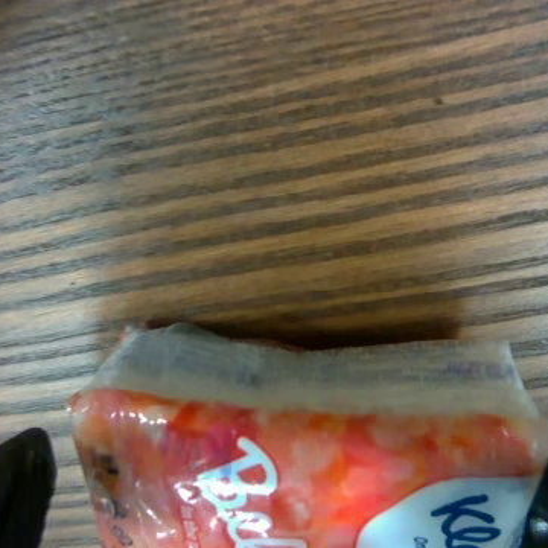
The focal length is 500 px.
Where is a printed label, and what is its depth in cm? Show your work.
Position in the image: (463, 512)
Opposite edges: (384, 512), (525, 512)
Apparent span = 525 - 384 = 141 px
Real span ≈ 2.1 cm
Depth = focal length * real span / apparent span = 500 * 2.1 / 141 = 7.4 cm
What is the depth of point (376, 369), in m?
0.083
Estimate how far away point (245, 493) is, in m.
0.073
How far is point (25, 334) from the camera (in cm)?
10.5
